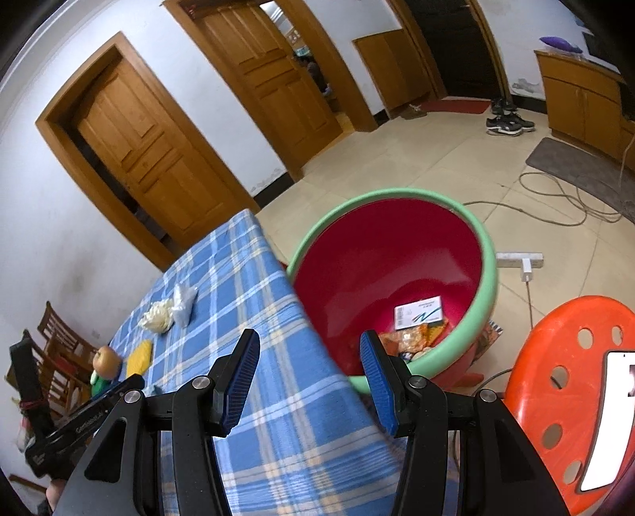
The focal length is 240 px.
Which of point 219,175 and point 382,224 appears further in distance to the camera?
point 219,175

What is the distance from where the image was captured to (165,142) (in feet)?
5.029

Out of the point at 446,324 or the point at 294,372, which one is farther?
the point at 446,324

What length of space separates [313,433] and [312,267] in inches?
8.86

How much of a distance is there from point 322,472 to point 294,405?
58 mm

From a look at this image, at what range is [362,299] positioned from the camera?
0.413 metres

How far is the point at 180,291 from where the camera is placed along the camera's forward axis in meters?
0.338

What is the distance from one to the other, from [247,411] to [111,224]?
2000mm

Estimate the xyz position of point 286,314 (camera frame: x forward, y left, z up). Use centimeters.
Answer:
(23.5, 2.5, -4.2)

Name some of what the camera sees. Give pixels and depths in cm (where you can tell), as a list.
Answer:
- white printed card (419, 312): 40.4 cm
- orange perforated plastic stool (564, 381)

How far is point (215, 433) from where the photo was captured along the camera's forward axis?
0.203ft

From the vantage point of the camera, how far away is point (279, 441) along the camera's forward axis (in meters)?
0.152

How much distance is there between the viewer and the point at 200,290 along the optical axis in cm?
36.4

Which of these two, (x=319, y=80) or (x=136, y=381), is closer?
(x=136, y=381)

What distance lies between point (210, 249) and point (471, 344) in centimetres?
44.1

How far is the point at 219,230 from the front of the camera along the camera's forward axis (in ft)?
1.561

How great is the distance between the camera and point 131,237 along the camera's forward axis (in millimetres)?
1553

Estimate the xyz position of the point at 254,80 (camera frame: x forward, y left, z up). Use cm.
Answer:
(157.7, 48.9, 162.0)
